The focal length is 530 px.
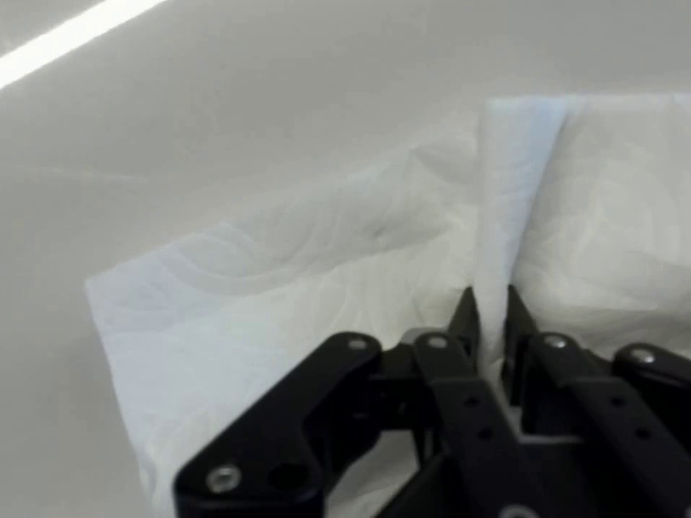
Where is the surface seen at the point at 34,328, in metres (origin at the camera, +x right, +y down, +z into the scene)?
(-0.111, 0.025, 0.198)

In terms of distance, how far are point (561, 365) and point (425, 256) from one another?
67 millimetres

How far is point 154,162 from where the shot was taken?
0.184 metres

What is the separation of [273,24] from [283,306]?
0.091m

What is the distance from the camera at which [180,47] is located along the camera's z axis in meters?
0.178

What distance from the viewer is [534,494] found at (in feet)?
0.230

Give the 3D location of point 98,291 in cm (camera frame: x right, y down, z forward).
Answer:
(-8.0, 1.1, 17.9)

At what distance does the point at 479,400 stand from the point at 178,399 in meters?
0.111

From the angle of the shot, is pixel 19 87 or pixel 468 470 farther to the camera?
pixel 19 87

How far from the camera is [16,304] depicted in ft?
0.649

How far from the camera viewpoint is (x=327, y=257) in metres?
0.174

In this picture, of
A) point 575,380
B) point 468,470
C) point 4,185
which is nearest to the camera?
point 468,470

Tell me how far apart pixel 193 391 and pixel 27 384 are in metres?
0.074

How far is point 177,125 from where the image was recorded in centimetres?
18.1

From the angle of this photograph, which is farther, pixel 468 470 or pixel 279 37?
pixel 279 37

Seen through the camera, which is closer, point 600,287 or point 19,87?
point 600,287

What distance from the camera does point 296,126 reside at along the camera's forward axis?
176 millimetres

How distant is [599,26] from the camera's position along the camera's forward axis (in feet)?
0.520

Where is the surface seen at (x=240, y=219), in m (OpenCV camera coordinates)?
(-0.034, -0.013, 0.174)

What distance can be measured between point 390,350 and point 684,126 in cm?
11.4

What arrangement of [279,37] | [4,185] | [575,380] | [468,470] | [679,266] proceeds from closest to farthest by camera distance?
[468,470], [575,380], [679,266], [279,37], [4,185]

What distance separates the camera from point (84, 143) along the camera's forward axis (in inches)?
7.35
